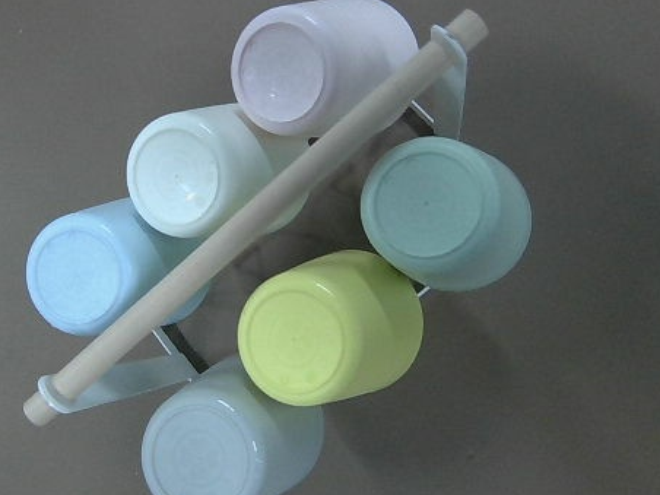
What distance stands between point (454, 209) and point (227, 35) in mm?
268

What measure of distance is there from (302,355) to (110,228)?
0.104 meters

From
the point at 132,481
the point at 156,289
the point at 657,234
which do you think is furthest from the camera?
the point at 132,481

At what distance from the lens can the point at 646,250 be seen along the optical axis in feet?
1.370

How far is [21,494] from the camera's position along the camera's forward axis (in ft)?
1.523

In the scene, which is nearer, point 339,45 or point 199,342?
point 339,45

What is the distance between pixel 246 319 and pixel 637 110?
0.931ft

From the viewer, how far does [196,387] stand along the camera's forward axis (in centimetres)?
29.5

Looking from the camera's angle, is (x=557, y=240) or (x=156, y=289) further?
(x=557, y=240)

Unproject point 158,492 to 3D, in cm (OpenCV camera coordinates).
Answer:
(-7.4, 10.5, 28.9)

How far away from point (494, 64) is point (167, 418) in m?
0.300

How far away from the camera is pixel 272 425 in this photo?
0.962 feet

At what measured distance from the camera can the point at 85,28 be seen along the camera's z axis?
1.610ft

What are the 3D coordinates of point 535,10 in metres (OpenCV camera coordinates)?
(0.131, -0.151, 0.441)

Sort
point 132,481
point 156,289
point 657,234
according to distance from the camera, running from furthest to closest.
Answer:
1. point 132,481
2. point 657,234
3. point 156,289

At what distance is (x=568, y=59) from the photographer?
43.5cm

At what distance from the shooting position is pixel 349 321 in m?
0.279

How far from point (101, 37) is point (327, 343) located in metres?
0.331

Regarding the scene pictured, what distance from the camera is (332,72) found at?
29.1cm

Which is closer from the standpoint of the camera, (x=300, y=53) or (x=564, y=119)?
(x=300, y=53)

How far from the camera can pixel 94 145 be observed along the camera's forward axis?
480 millimetres

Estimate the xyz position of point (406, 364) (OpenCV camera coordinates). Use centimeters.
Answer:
(3.8, 5.8, 34.1)

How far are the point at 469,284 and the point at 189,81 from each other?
0.272 meters
